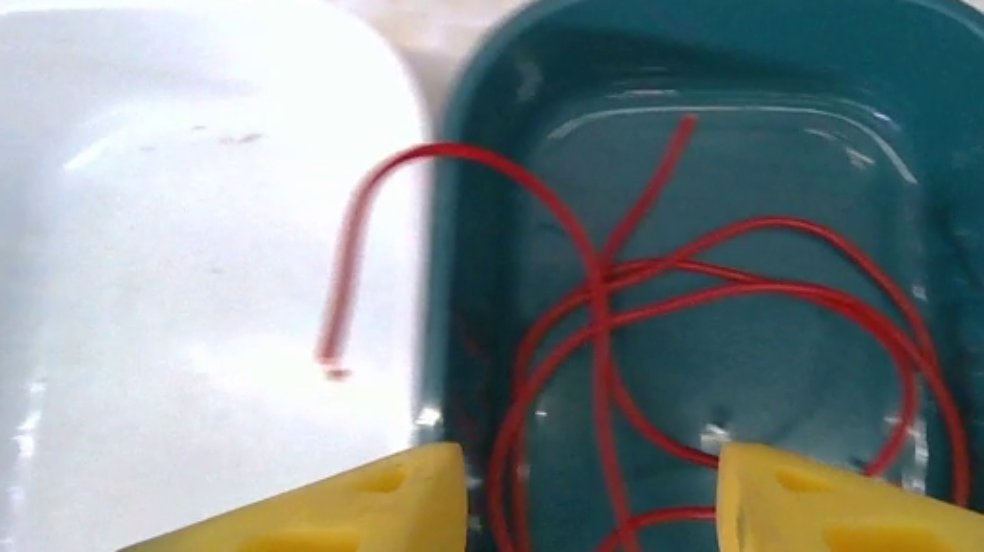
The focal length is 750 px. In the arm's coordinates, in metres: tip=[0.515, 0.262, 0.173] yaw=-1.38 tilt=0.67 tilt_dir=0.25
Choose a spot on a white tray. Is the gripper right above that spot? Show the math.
White tray: at (176, 142)
Going straight down, the gripper lands at: (613, 410)
Gap right in the picture ≈ -0.154 m
Gap up in the picture ≈ 0.093 m
Picture right, in the arm's axes = (cos(yaw), sin(yaw)) = (cos(-1.38), sin(-1.38)) = (0.190, -0.982)
Picture up, in the arm's axes = (-sin(yaw), cos(yaw)) = (0.982, 0.190)
Move = gap right × picture right + gap up × picture up = -0.154 × (0.190, -0.982) + 0.093 × (0.982, 0.190) = (0.062, 0.169) m
New position = tip + move = (0.515, 0.262) + (0.062, 0.169) = (0.577, 0.431) m
Distance to move = √(0.062² + 0.169²) = 0.180 m
Lined up (within 0.02 m)? 0.180 ≥ 0.02, so no
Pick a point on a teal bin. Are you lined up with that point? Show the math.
Teal bin: at (868, 107)
Going straight down, the gripper lands at: (613, 410)
Gap right in the picture ≈ 0.086 m
Gap up in the picture ≈ 0.097 m
Picture right, in the arm's axes = (cos(yaw), sin(yaw)) = (cos(-1.38), sin(-1.38)) = (0.190, -0.982)
Picture up, in the arm's axes = (-sin(yaw), cos(yaw)) = (0.982, 0.190)
Move = gap right × picture right + gap up × picture up = 0.086 × (0.190, -0.982) + 0.097 × (0.982, 0.190) = (0.112, -0.066) m
New position = tip + move = (0.515, 0.262) + (0.112, -0.066) = (0.627, 0.196) m
Distance to move = √(0.112² + (-0.066)²) = 0.130 m
Lined up (within 0.02 m)? 0.130 ≥ 0.02, so no
